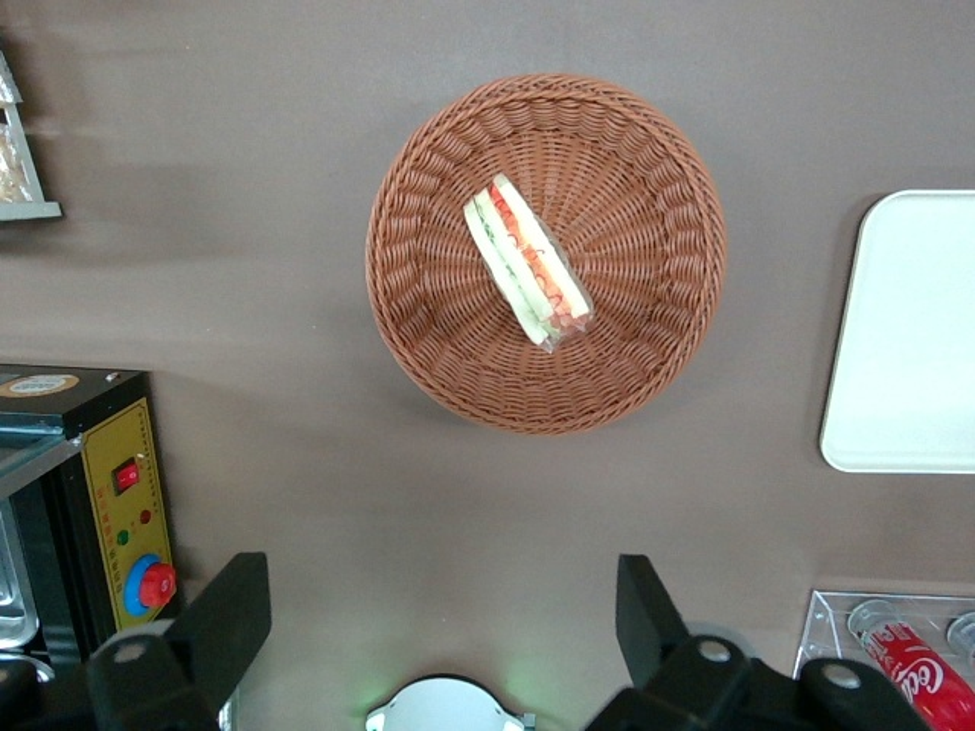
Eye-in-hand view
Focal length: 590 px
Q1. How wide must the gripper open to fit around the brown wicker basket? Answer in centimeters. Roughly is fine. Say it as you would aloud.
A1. Twenty-nine centimetres

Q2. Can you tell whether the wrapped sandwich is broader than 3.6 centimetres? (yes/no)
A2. Yes

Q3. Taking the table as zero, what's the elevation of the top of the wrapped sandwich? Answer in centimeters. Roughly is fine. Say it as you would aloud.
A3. Thirteen centimetres

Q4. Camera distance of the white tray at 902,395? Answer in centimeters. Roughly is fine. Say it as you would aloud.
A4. Fifty-six centimetres

